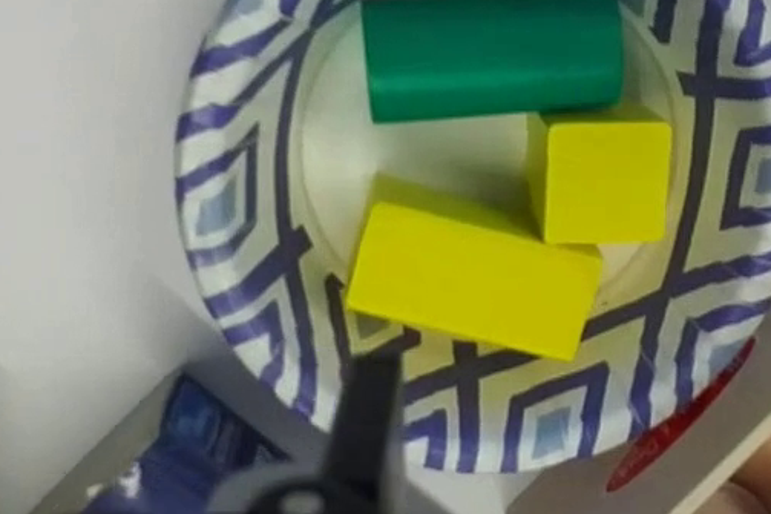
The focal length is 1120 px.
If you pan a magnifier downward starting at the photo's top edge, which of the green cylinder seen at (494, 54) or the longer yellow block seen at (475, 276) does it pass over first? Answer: the green cylinder
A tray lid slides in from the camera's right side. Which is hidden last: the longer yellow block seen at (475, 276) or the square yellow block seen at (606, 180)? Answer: the longer yellow block
